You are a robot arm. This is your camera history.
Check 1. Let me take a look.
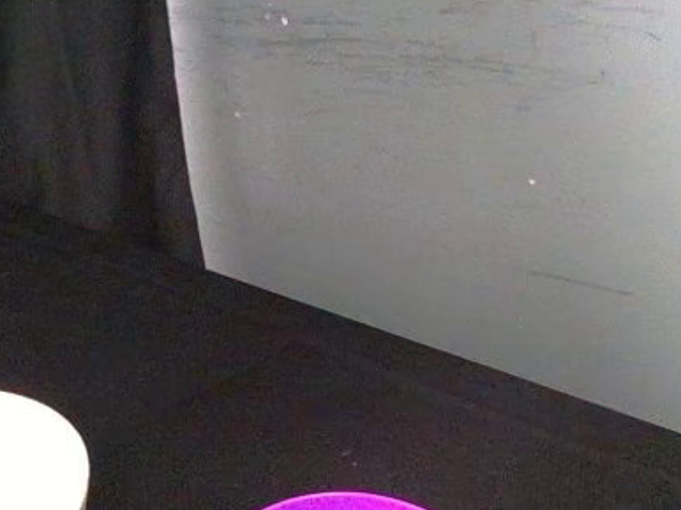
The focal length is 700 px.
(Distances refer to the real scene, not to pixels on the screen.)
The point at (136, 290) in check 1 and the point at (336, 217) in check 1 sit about 0.37 m from each other.
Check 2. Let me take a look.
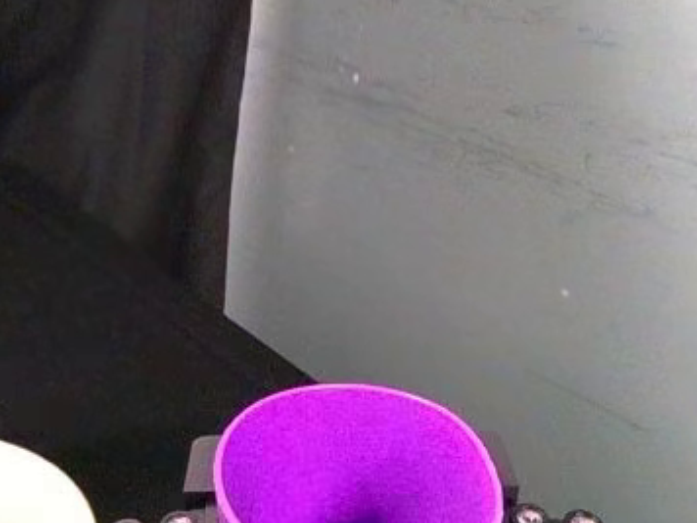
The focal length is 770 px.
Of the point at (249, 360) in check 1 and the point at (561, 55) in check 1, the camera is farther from the point at (561, 55) in check 1.
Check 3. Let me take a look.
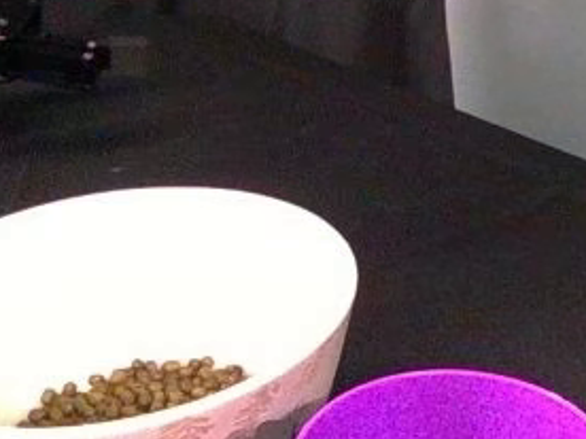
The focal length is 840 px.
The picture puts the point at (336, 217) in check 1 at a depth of 0.84 m.
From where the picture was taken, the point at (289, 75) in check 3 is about 0.69 m away.
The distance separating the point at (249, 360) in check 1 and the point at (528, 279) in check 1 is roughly 0.38 m.
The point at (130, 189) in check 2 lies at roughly 0.99 m from the camera.
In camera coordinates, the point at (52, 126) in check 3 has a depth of 0.61 m.
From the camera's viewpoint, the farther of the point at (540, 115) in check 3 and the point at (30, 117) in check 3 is the point at (540, 115) in check 3.
